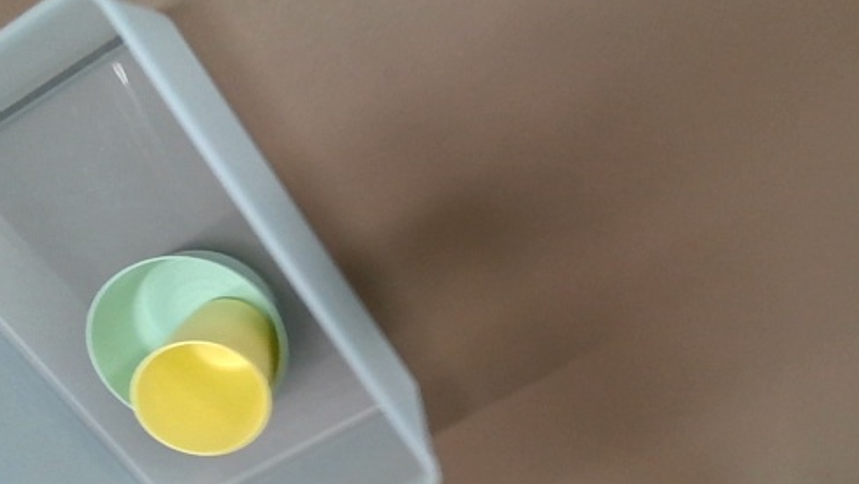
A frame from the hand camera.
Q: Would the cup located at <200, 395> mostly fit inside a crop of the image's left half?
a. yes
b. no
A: a
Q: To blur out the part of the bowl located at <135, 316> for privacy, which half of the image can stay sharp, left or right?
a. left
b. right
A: b
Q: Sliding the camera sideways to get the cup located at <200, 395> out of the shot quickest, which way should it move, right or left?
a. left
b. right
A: b
